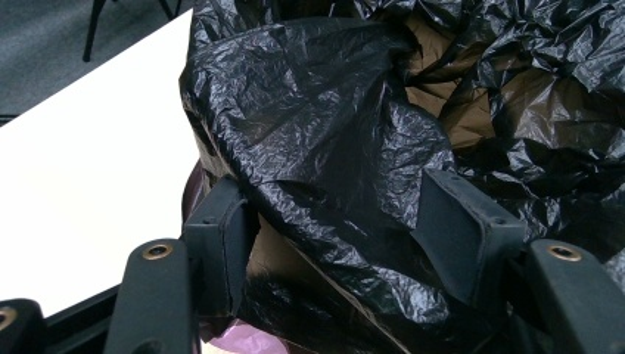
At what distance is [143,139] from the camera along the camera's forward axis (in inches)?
15.63

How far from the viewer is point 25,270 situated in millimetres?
308

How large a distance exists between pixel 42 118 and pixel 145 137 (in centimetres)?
13.3

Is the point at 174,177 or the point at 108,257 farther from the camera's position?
the point at 174,177

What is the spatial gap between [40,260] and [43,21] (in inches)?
63.27

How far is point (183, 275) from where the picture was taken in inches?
2.38

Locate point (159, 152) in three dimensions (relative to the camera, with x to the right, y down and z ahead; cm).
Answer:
(-18.5, -2.9, 39.0)

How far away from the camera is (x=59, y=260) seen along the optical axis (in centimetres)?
31.5

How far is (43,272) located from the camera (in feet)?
1.013

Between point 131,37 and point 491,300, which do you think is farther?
point 131,37

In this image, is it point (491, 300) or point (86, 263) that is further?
point (86, 263)

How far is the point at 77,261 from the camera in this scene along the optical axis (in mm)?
316

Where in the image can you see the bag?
[325, 148]

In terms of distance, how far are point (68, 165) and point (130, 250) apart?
0.448 feet

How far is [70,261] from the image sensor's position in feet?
1.036

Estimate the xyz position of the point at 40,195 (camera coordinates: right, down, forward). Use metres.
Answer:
(-0.296, 0.021, 0.347)

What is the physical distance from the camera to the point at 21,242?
32.1 centimetres

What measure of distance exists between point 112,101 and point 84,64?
1.151 meters
